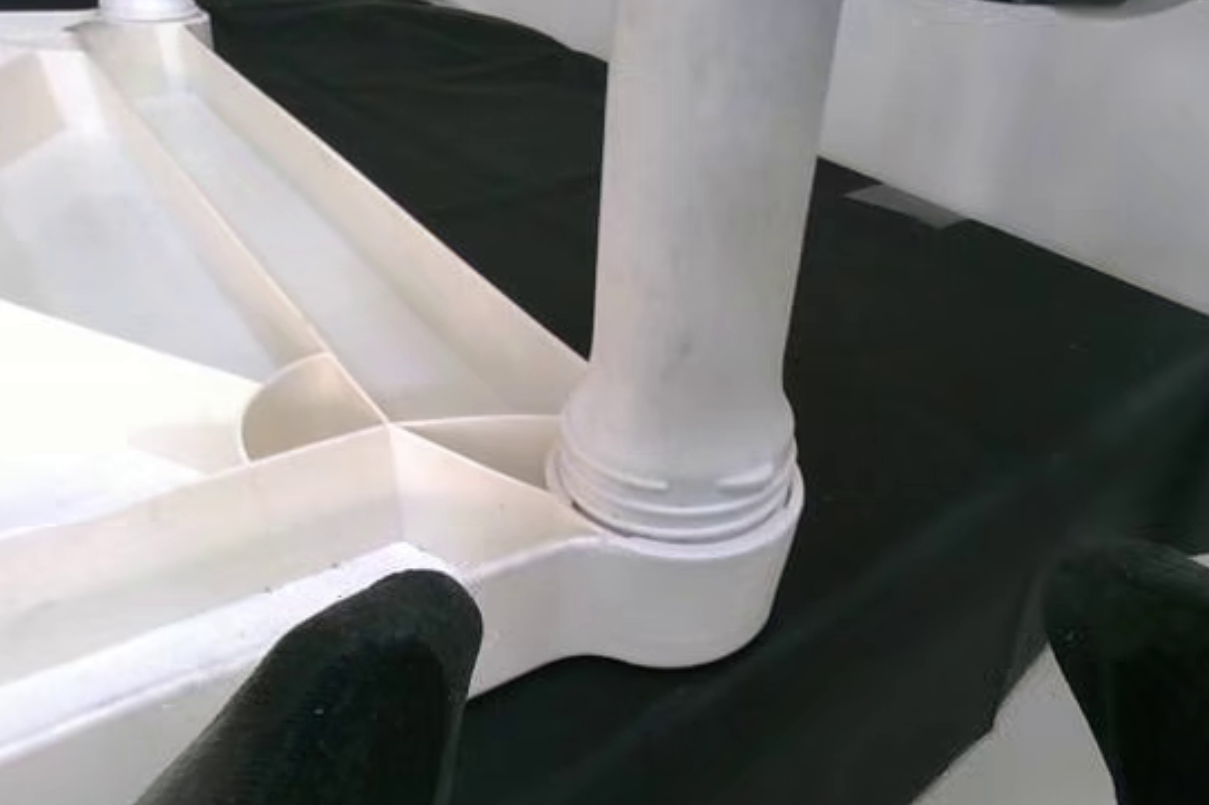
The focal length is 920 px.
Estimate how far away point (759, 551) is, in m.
0.200
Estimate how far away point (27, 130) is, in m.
0.332
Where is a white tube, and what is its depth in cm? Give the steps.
Pixel: (676, 456)
Edge pixels: (601, 233), (799, 253)
Apparent span = √((799 − 601)² + (253 − 233)²) = 199 px
Actual span ≈ 3.7 cm
Distance = focal length × actual span ÷ apparent span = 920 × 3.7 ÷ 199 = 17.1 cm
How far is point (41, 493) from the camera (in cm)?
19.2
